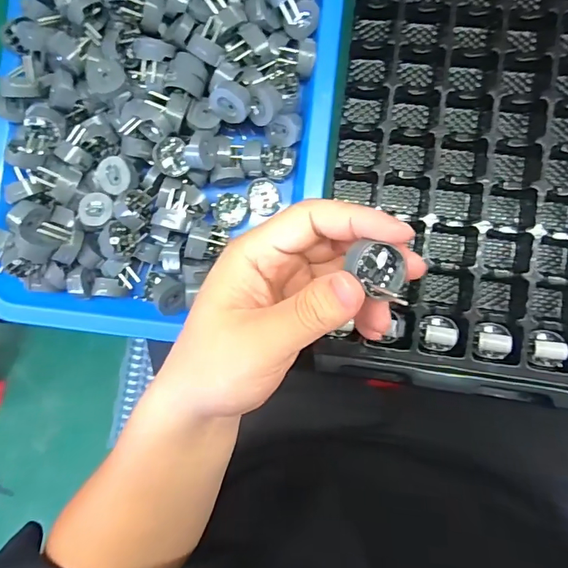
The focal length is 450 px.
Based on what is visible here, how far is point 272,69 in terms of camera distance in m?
0.326

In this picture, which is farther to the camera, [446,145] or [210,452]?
[446,145]

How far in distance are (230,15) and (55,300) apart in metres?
0.252

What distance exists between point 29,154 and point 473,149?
1.102 ft

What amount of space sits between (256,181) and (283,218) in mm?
141

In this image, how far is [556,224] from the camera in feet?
1.102

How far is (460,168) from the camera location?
34.0cm

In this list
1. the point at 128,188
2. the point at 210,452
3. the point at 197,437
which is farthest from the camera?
the point at 128,188

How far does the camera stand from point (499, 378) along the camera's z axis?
321mm

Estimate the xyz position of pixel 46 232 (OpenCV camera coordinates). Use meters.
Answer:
(-0.181, -0.040, 0.339)

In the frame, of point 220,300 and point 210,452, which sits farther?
point 210,452

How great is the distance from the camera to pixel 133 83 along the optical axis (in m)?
0.319

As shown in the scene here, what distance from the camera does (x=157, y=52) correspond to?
307mm

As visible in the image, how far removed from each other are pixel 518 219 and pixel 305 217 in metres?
0.211

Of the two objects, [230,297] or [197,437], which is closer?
[230,297]

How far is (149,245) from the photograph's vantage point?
34.0 centimetres

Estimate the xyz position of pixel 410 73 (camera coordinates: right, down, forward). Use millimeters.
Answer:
(102, -169, 343)

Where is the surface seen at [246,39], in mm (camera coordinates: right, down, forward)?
(-27, -175, 304)

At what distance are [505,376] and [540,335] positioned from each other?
0.141 feet

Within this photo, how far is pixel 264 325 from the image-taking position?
0.197 m

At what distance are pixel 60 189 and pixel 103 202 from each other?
0.033 m

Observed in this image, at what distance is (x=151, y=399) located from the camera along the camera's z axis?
254 millimetres

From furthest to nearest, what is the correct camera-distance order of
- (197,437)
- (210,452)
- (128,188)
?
(128,188)
(210,452)
(197,437)
